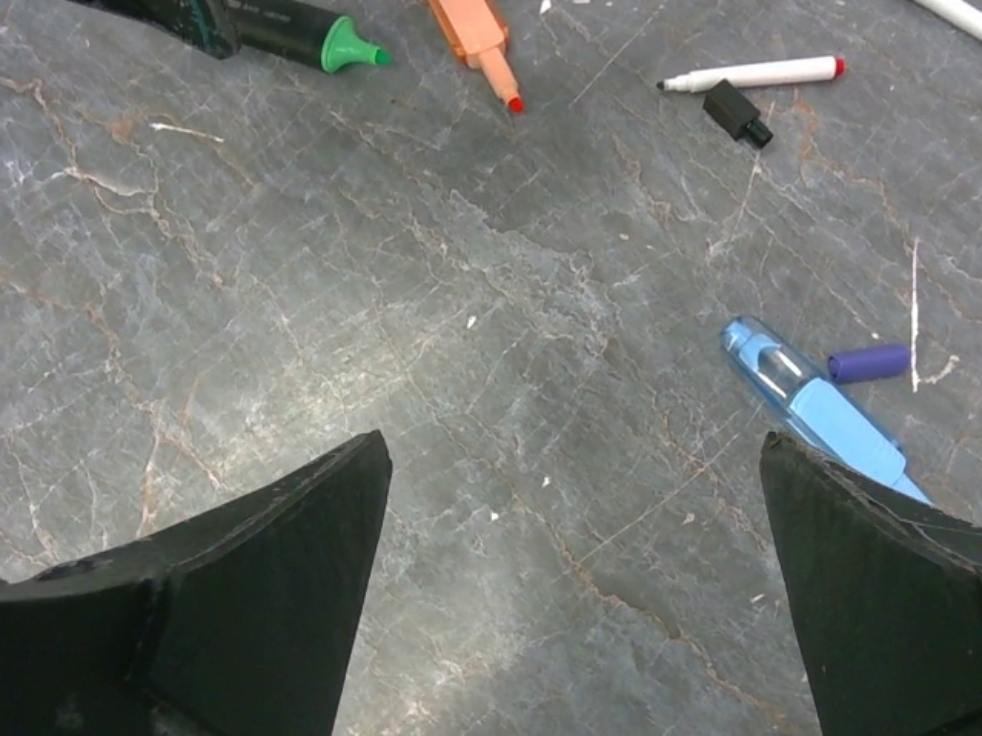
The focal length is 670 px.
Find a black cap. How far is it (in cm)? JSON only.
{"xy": [736, 112], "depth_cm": 29.2}
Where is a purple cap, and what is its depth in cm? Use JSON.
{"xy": [872, 363], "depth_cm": 27.1}
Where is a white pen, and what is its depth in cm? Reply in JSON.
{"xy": [753, 71], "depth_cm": 29.8}
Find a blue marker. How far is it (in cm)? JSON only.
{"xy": [818, 407], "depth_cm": 26.0}
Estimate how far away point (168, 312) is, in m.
0.27
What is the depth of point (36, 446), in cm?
26.0
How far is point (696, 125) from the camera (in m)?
0.30
